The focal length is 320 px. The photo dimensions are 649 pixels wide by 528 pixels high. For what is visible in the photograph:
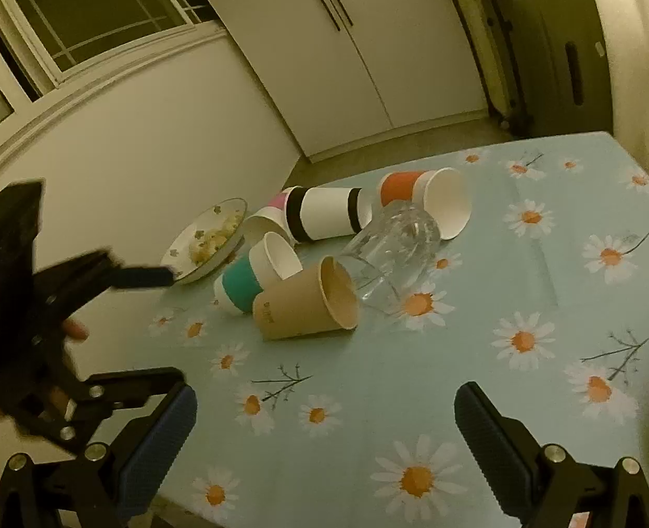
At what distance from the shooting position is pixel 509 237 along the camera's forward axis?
0.938 ft

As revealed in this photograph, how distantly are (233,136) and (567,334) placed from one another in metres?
1.335

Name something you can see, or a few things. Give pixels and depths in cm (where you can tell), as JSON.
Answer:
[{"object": "clear drinking glass", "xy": [397, 247]}, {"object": "brown kraft paper cup", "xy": [304, 300], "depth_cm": 27.3}, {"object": "teal-banded white cup", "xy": [251, 275], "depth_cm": 33.2}, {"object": "black-banded white cup", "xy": [327, 213], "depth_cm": 37.3}, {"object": "pale blue daisy-print cloth", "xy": [509, 275], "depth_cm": 25.7}, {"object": "orange-banded cup", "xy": [425, 195], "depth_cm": 28.4}]

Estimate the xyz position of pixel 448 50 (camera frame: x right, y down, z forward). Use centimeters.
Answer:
(55.1, -98.4, 113.1)

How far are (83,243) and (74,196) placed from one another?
0.417 ft

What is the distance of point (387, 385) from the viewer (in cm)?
24.1

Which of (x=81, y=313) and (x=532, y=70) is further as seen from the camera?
(x=532, y=70)

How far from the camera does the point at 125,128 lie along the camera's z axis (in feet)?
2.507

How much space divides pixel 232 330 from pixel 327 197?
0.199 metres

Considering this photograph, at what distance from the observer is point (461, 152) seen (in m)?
0.426

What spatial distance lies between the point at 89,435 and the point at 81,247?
0.719 m

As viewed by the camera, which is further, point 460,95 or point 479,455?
point 460,95

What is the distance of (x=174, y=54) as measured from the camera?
94.8 centimetres

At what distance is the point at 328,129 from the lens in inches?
62.00

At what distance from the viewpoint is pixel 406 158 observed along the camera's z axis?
1352 millimetres

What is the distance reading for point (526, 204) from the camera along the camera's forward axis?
0.994 ft

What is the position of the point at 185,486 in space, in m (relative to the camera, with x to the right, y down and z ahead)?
(-0.144, 0.221, 0.244)
